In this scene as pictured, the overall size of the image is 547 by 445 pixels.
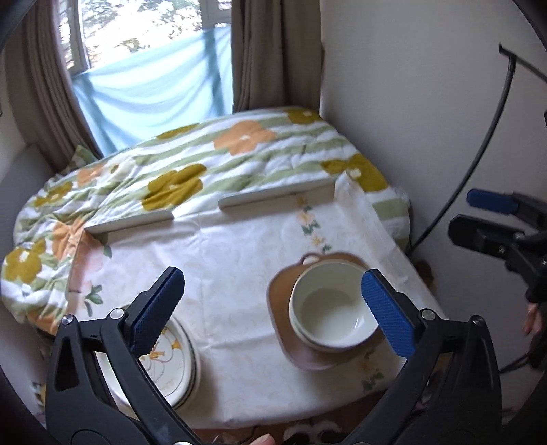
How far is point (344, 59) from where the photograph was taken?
92.7 centimetres

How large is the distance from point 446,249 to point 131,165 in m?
1.48

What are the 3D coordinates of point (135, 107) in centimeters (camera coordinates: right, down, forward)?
(-101.1, -76.0, 115.1)

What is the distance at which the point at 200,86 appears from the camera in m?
1.25

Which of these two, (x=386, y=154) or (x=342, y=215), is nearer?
(x=342, y=215)

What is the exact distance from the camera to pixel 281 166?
0.88 m

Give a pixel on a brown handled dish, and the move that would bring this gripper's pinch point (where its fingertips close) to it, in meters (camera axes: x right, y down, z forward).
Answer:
(282, 308), offset (0.011, 0.086, 0.113)

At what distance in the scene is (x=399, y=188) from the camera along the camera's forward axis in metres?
0.83

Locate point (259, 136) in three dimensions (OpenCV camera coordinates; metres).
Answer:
(-0.073, -0.379, 1.020)

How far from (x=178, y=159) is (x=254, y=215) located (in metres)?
0.71

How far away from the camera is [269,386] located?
0.23 metres

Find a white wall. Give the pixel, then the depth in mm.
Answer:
(410, 120), 652 mm

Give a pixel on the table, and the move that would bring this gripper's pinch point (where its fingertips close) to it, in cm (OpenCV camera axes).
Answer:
(222, 260), offset (-9.5, 5.6, 24.7)

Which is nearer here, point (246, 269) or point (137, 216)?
point (246, 269)

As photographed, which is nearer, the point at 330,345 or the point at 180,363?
the point at 330,345

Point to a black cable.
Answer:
[476, 162]

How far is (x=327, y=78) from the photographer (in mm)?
1168

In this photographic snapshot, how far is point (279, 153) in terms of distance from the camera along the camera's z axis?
0.93 m

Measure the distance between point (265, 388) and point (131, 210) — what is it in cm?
80.1

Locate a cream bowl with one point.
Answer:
(333, 308)

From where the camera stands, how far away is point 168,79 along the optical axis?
112.5cm

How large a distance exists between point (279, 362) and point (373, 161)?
1002mm
